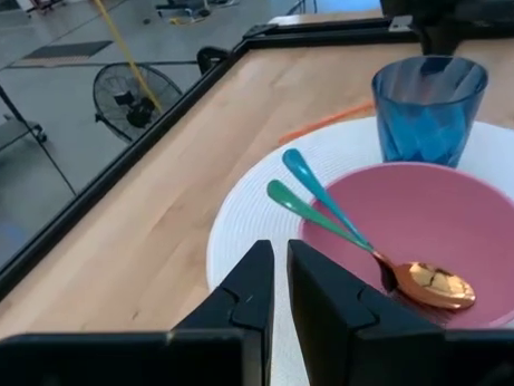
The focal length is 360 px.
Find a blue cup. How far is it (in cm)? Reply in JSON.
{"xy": [429, 88], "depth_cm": 33.2}
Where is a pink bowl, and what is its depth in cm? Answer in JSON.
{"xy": [434, 218], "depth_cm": 28.7}
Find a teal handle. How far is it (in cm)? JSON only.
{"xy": [280, 194], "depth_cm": 27.2}
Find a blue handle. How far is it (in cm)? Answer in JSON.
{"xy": [292, 158], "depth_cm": 28.8}
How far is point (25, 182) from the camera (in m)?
2.466
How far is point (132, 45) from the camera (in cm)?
413.5
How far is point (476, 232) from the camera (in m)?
0.261
